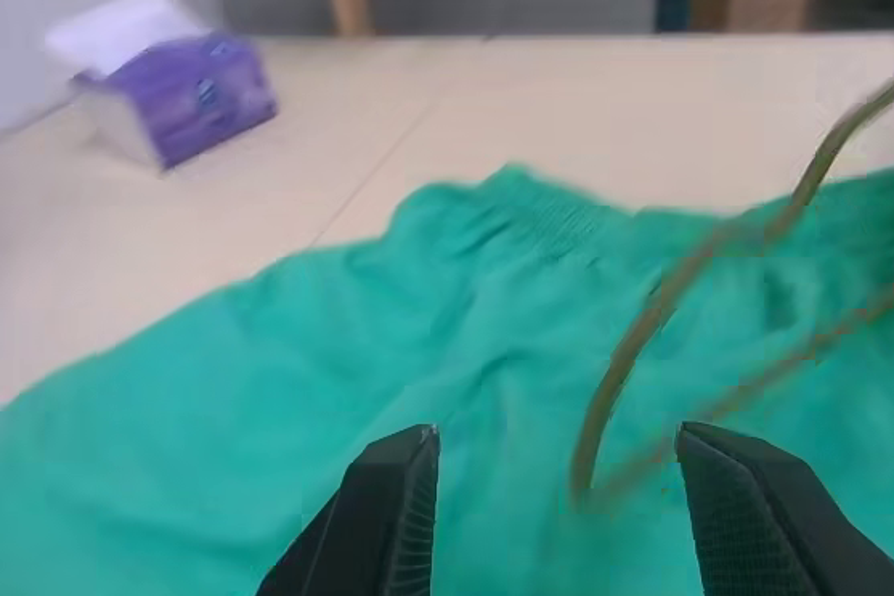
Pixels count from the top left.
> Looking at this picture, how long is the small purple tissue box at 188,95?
14.0 centimetres
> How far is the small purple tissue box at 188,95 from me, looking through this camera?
49.8 centimetres
